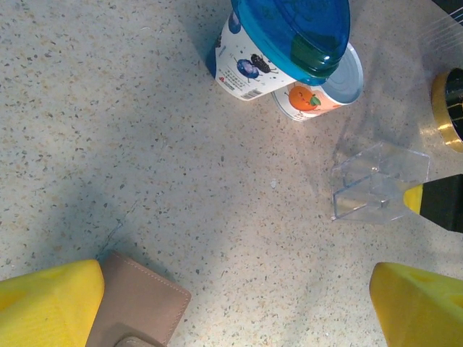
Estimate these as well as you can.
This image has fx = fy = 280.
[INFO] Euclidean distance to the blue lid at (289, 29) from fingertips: 17.5cm.
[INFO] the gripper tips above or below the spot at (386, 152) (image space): Below.
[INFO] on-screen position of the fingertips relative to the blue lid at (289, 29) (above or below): Below.
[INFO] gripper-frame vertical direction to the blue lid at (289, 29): Up.
